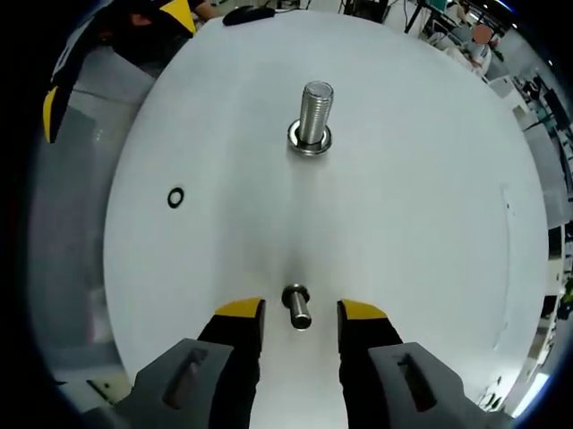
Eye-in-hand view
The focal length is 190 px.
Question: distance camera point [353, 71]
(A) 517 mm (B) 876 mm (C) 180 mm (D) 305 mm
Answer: C

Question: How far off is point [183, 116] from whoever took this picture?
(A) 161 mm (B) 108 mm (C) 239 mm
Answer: A

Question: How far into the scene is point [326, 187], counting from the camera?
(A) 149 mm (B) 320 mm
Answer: A

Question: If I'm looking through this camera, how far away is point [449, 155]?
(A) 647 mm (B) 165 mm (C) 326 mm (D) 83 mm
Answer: B

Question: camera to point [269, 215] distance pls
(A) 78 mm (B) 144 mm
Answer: B

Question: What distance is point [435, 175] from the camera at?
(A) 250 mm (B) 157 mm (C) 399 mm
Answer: B

